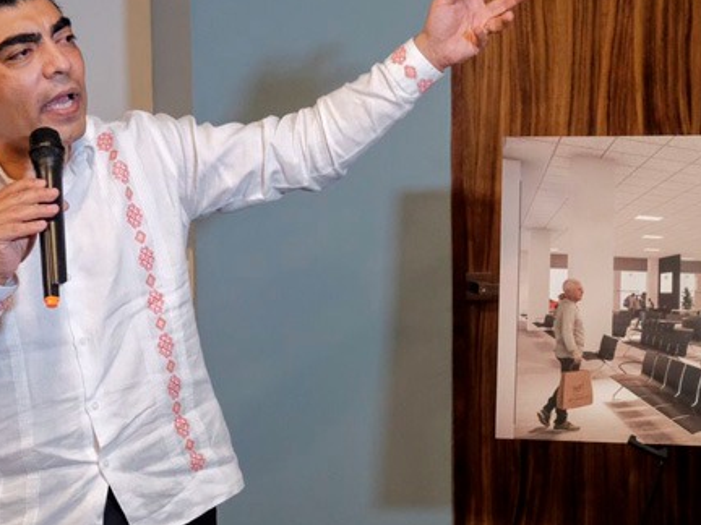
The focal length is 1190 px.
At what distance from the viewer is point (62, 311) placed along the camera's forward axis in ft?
5.70

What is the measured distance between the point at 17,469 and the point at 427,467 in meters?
1.22

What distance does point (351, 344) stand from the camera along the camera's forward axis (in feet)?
9.08

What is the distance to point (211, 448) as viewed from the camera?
185 centimetres

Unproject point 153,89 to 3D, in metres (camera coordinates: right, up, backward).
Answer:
(-0.53, 0.46, -3.23)

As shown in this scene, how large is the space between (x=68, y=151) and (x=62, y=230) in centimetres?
29

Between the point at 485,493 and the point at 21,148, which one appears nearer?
the point at 21,148

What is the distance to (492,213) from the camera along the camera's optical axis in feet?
9.11

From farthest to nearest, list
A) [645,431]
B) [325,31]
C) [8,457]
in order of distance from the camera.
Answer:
[325,31] → [645,431] → [8,457]

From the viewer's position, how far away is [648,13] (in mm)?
2789

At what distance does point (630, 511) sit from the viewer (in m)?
2.85

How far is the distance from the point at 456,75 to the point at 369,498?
100 centimetres

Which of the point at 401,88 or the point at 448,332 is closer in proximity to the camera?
the point at 401,88

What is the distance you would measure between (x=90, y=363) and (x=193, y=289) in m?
1.26

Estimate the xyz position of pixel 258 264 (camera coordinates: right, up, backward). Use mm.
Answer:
(-214, -6, -2808)

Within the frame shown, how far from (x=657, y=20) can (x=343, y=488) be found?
4.36ft

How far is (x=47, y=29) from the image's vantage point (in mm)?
1733

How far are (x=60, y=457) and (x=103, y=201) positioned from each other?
1.24 ft

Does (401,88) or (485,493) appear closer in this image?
(401,88)

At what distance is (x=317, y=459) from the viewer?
2813mm

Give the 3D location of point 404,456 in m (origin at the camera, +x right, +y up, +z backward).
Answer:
(0.13, -0.45, -2.76)

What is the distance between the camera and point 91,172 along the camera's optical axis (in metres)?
1.79

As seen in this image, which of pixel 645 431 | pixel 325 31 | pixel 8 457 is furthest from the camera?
pixel 325 31
